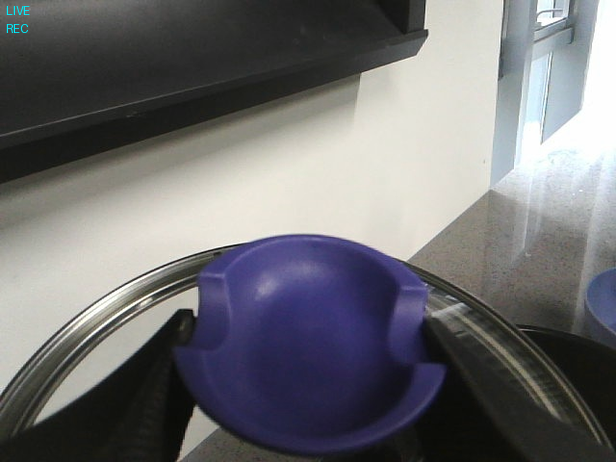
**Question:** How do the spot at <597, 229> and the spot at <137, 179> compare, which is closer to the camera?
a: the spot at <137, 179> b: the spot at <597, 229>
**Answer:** a: the spot at <137, 179>

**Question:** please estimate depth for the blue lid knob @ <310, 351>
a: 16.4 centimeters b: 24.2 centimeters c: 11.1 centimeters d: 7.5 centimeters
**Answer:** c: 11.1 centimeters

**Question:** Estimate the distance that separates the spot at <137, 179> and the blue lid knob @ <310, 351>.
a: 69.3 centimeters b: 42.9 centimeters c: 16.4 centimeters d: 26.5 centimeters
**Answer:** d: 26.5 centimeters

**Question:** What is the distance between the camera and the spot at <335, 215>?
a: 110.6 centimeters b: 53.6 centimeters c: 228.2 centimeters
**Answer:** b: 53.6 centimeters

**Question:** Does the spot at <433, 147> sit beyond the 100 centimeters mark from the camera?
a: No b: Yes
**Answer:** a: No

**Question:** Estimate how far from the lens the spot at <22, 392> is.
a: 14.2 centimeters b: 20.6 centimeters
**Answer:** a: 14.2 centimeters

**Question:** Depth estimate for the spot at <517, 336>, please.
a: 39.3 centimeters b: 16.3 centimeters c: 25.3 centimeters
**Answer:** b: 16.3 centimeters

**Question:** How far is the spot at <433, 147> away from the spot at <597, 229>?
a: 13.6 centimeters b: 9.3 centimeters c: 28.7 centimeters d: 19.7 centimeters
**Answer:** c: 28.7 centimeters

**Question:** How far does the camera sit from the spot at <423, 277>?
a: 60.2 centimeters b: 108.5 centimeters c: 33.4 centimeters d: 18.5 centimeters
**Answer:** d: 18.5 centimeters

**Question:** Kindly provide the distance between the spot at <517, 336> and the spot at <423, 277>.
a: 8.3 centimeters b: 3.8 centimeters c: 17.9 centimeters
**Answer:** b: 3.8 centimeters

